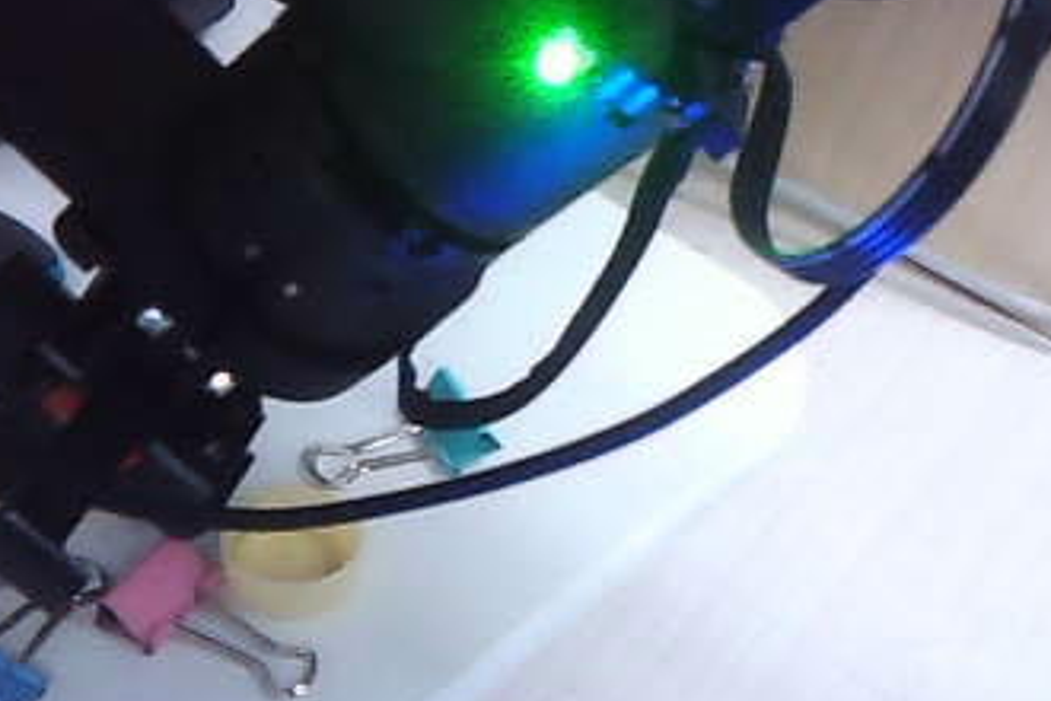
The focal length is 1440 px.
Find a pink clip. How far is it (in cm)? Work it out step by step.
Location: (151, 600)
Edges: (121, 630), (200, 551)
Size in pixels = √((200 - 121)² + (630 - 551)²) = 112 px
Physical size ≈ 2.6 cm
Distance = focal length · physical size / size in pixels = 1440 · 2.6 / 112 = 33.4 cm
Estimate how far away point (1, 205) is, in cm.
40.8
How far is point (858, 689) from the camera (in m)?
0.445
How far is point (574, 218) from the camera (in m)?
0.467
